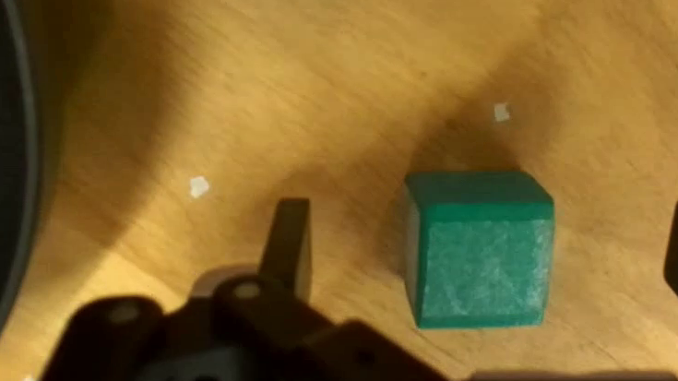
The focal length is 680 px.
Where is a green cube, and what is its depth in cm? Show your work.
Location: (481, 211)
Opposite edges: (479, 172), (479, 327)
Span in pixels = 327 − 172 = 155 px
Physical span ≈ 3.9 cm
Depth = focal length × physical span / span in pixels = 680 × 3.9 / 155 = 17.1 cm
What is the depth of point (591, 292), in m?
0.20
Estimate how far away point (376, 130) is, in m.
0.17
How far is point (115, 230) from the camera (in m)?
0.18
